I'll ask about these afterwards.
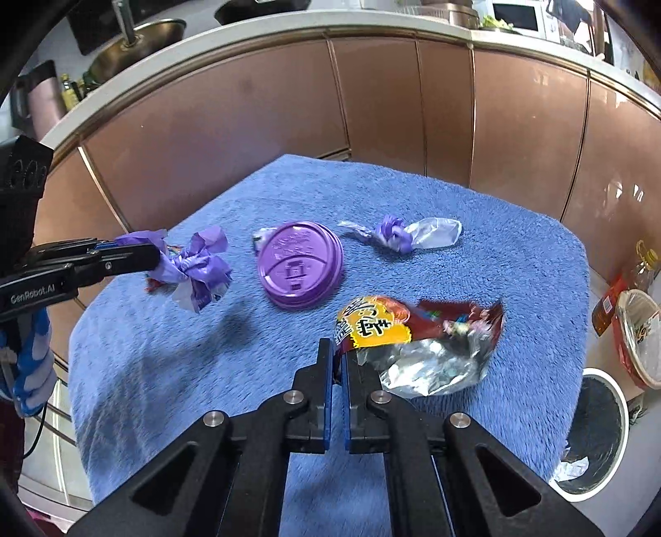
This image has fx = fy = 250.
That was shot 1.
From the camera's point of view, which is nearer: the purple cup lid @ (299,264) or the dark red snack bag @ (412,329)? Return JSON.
{"estimate": "dark red snack bag"}
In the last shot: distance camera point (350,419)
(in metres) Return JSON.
{"estimate_m": 0.073}
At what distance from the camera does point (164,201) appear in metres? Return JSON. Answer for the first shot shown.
{"estimate_m": 0.436}
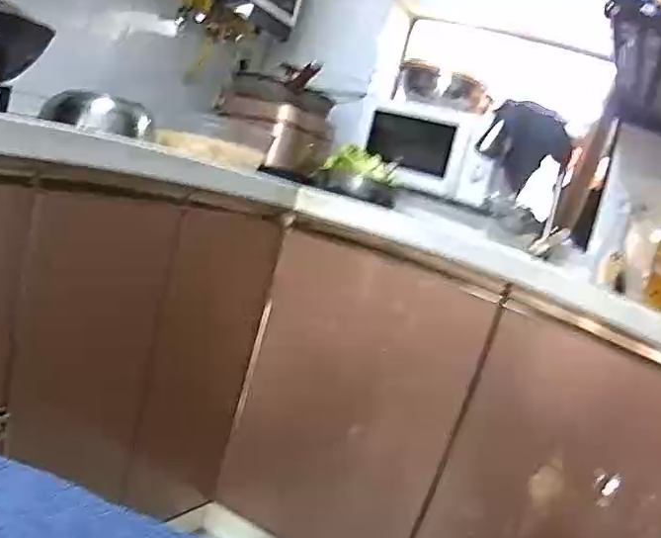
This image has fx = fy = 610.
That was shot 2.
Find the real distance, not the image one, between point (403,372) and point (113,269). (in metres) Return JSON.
{"estimate_m": 0.552}
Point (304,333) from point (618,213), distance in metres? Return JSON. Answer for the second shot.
{"estimate_m": 0.886}
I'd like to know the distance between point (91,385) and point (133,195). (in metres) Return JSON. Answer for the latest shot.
{"estimate_m": 0.293}
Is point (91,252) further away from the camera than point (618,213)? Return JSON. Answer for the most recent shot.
{"estimate": false}
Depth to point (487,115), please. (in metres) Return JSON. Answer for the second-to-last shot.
{"estimate_m": 0.675}
